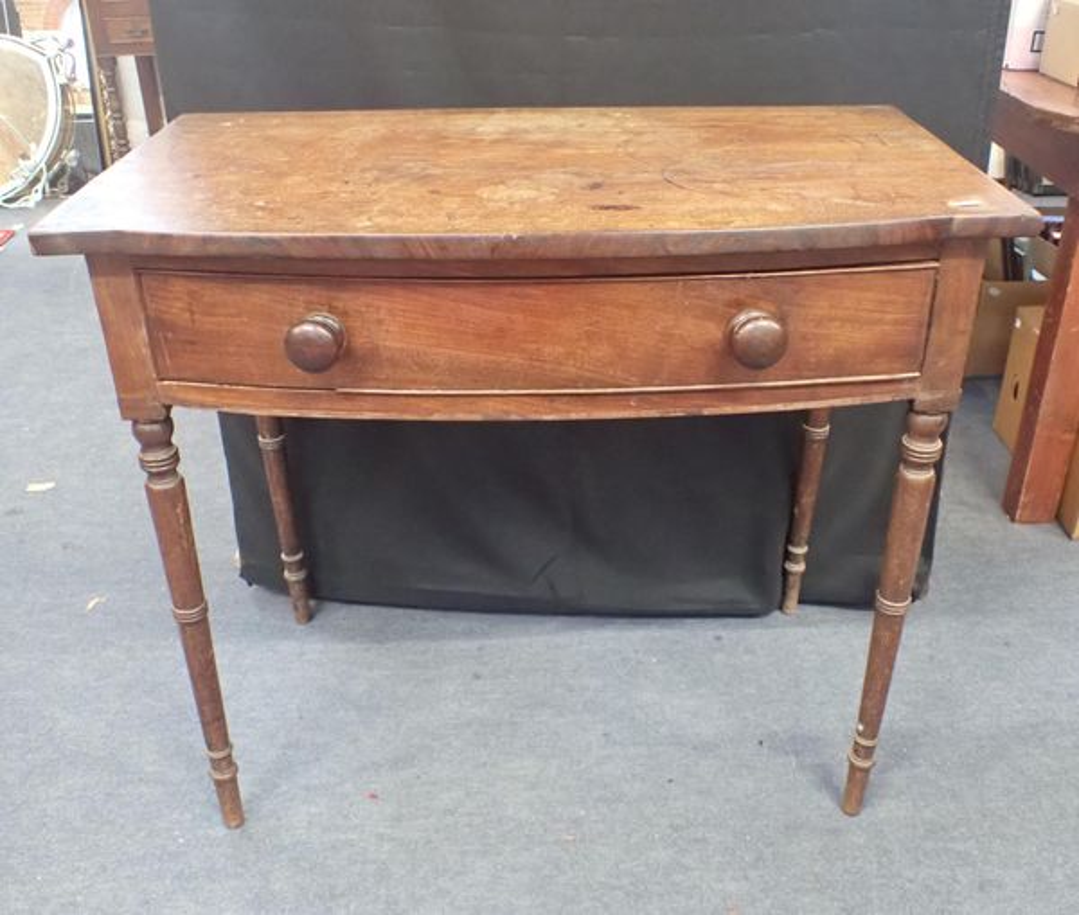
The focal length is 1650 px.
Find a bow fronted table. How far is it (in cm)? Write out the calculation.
Position in the image: (536, 295)
Edges: (40, 252), (975, 288)
Size in the image = √((975 - 40)² + (288 - 252)²) = 936 px
Real size ≈ 84.8 cm
Depth = focal length × real size / size in the image = 1650 × 84.8 / 936 = 149.5 cm
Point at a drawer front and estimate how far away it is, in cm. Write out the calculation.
Position in the image: (545, 329)
Edges: (151, 335), (923, 329)
Size in the image = √((923 - 151)² + (335 - 329)²) = 772 px
Real size ≈ 69.4 cm
Depth = focal length × real size / size in the image = 1650 × 69.4 / 772 = 148.3 cm
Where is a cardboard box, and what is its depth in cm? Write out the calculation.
Position in the image: (1016, 374)
Edges: (1004, 443), (1031, 306)
Size in the image = √((1031 - 1004)² + (443 - 306)²) = 140 px
Real size ≈ 21.5 cm
Depth = focal length × real size / size in the image = 1650 × 21.5 / 140 = 253.4 cm
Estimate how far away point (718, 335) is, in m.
1.48
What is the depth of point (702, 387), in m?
1.51
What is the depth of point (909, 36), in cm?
185.4
